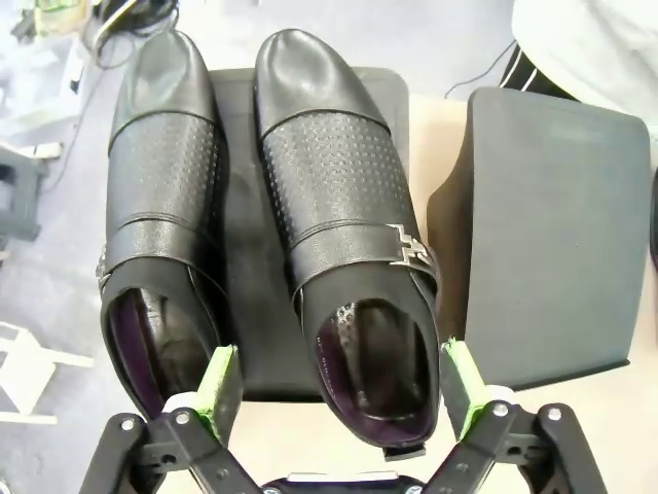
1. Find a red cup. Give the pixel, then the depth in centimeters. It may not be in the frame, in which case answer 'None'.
None
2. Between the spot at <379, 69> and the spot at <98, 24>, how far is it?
169.6 cm.
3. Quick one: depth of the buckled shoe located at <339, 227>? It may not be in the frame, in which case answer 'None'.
17.9 cm.
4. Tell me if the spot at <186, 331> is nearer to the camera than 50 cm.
Yes.
